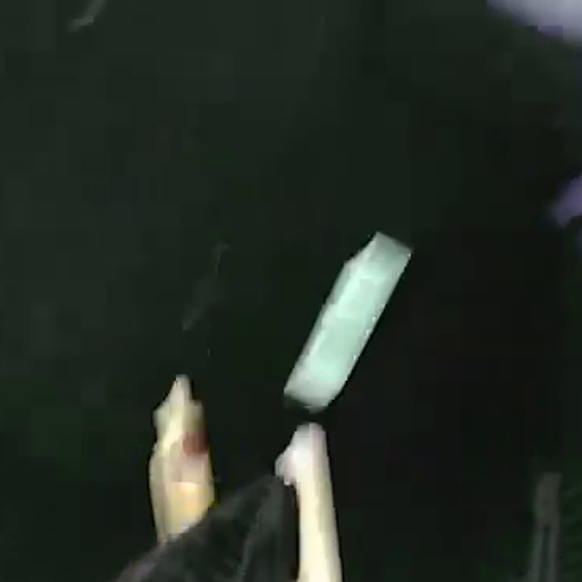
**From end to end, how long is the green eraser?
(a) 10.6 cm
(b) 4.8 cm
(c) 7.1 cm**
c

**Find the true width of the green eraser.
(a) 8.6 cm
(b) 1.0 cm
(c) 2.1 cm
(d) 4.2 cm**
c

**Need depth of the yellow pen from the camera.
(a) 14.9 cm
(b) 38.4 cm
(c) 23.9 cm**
c

